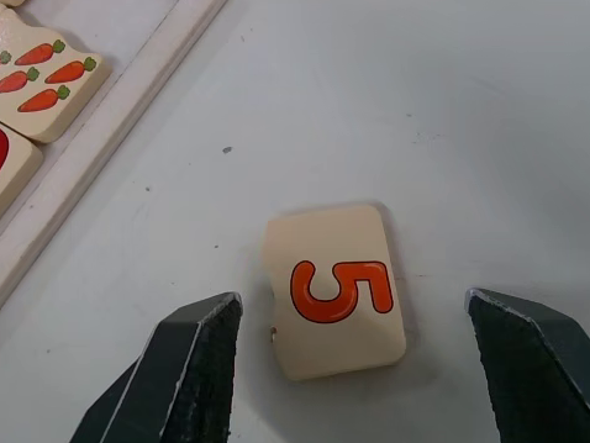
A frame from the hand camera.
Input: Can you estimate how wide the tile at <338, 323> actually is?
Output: 27 millimetres.
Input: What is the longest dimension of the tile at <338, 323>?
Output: 37 millimetres.
